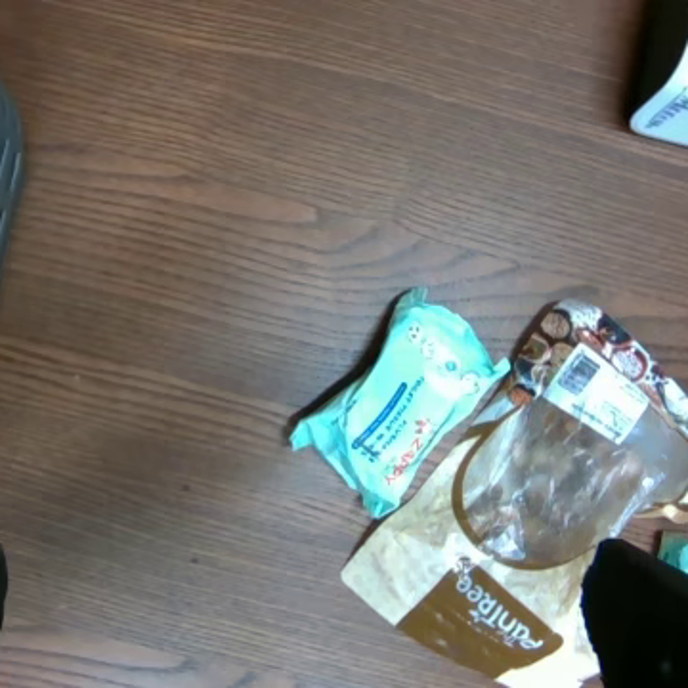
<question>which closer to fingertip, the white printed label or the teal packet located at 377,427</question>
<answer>The teal packet</answer>
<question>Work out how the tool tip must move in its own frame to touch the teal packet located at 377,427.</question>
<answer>Right by 5.0 cm / down by 12.5 cm / forward by 22.6 cm</answer>
